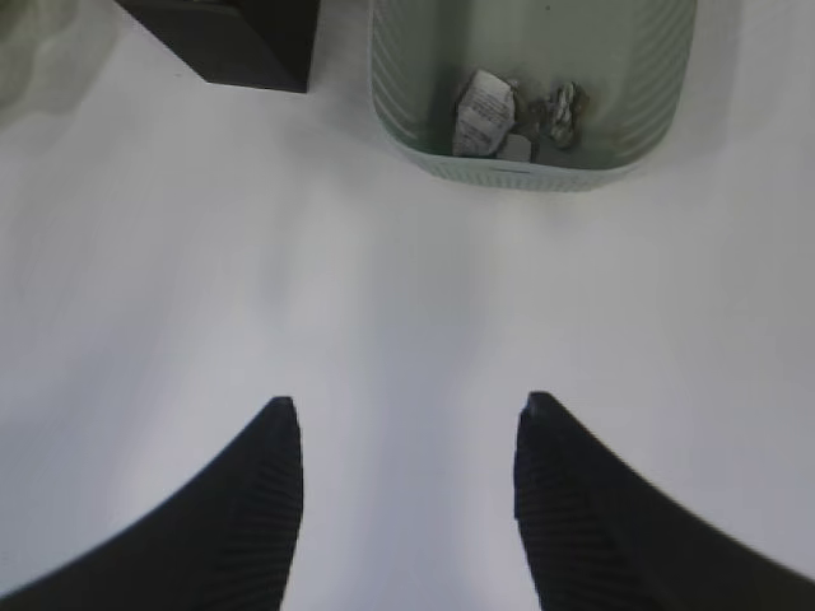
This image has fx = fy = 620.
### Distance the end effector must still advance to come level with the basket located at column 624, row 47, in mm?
roughly 306 mm

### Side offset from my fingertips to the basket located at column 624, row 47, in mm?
141 mm right

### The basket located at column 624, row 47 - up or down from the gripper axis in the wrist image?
up

